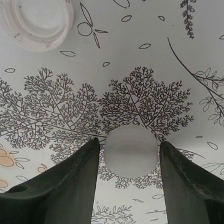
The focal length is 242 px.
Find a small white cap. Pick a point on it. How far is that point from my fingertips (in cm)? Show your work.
Where the fingertips would meet: at (128, 145), depth ≈ 14.9 cm
Small white cap: at (130, 150), depth ≈ 13.7 cm
Forward = object depth − fingertip depth = 13.7 − 14.9 = -1.2 cm
Right of the fingertips ≈ 0.1 cm
Down from the fingertips ≈ 0.1 cm
Straight-line distance = √(forward² + right² + down²) = √((-1.2)² + 0.1² + 0.1²) = 1.2 cm
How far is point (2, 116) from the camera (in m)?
0.141
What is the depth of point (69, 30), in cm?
10.6
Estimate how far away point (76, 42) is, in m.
0.117
